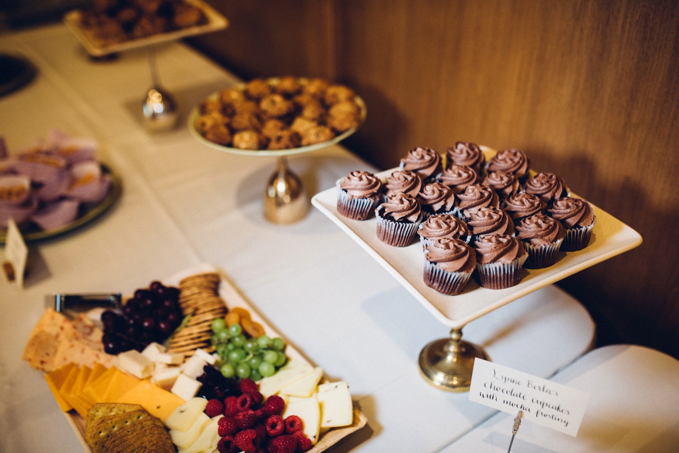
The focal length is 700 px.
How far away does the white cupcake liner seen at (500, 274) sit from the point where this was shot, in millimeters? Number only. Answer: 608
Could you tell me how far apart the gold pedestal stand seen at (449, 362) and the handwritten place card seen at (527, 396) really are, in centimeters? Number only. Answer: 15.6
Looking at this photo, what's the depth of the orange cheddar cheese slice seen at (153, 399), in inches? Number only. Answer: 26.7
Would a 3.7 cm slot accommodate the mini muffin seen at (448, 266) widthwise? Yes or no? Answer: No.
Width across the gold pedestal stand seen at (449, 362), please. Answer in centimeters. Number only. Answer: 6.3
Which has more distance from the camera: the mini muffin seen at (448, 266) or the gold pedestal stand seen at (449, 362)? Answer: gold pedestal stand
